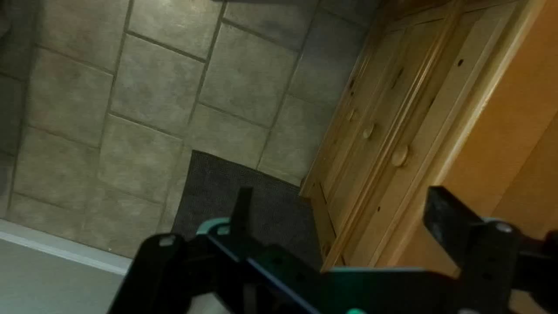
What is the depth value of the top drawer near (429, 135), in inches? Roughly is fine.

I'd estimate 21 inches.

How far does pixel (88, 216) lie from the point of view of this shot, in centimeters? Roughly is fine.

I'd say 136 centimeters.

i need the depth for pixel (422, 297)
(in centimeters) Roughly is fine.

About 9 centimeters from the camera.

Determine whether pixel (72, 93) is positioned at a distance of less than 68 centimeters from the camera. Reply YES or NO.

NO

